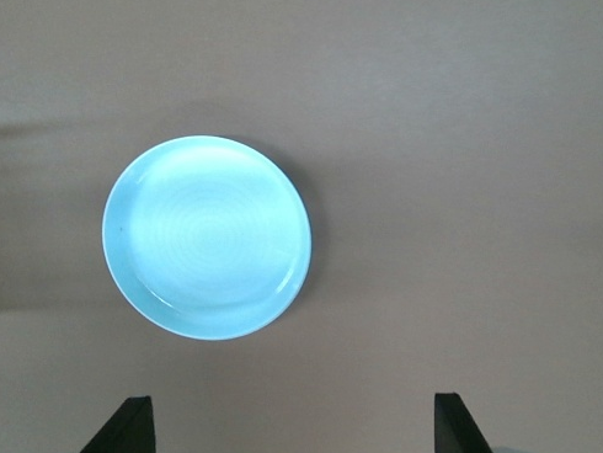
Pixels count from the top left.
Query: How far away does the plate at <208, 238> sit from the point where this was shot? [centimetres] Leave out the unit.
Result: 44.3
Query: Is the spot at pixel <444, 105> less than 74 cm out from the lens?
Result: yes
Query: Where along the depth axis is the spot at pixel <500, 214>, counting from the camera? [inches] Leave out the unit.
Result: 16.5
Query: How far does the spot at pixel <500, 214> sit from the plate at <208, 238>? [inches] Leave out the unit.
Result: 10.5
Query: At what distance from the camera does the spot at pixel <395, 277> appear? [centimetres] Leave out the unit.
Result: 43.9
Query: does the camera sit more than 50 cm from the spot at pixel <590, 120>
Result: no
